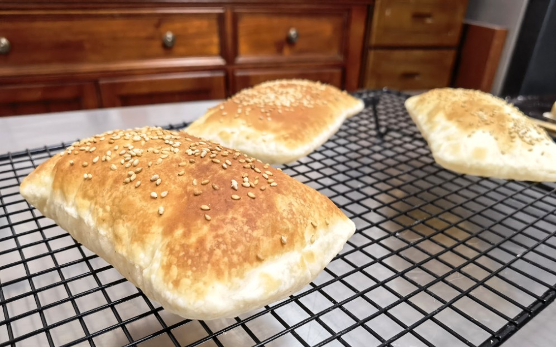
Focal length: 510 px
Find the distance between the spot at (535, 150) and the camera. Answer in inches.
10.2 in
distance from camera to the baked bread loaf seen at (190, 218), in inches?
7.6 in
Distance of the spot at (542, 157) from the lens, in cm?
25.8 cm
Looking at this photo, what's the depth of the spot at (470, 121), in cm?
27.6 cm
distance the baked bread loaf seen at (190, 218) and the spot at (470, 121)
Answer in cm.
16.7 cm
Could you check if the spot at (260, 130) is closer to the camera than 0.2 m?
no
